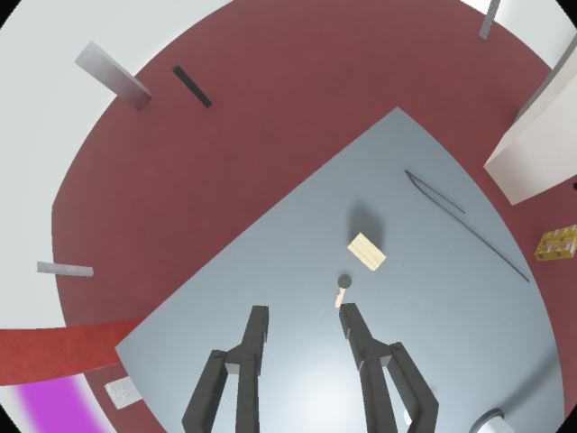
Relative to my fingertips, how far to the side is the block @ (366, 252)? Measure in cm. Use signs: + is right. 9.8
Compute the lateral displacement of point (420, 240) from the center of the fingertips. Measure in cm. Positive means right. 20.0
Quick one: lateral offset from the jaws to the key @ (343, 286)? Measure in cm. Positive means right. 7.4
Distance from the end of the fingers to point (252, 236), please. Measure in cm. 25.1
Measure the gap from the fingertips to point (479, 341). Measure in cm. 37.5
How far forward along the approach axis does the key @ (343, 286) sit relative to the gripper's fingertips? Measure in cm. 16.2
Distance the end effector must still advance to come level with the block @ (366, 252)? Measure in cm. 14.9
